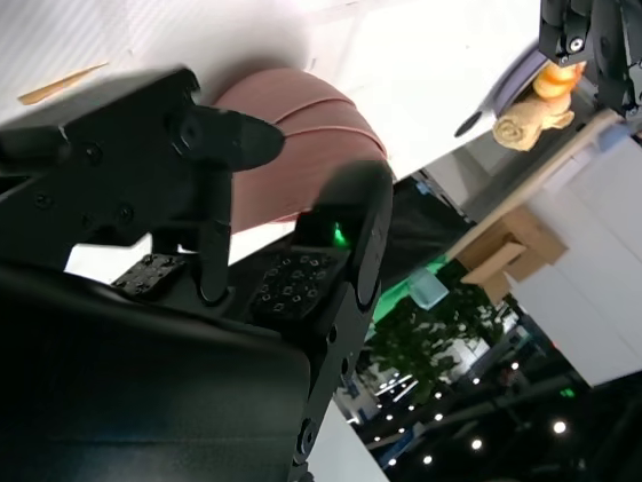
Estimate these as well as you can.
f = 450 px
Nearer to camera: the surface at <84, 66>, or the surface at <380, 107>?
surface at <84, 66>
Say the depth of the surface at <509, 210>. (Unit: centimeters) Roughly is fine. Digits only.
215
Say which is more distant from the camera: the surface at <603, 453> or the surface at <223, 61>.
surface at <603, 453>
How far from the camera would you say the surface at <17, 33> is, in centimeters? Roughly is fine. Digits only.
19
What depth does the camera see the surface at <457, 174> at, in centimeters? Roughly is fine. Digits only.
212
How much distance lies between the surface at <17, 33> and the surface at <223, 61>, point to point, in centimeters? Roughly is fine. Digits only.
12
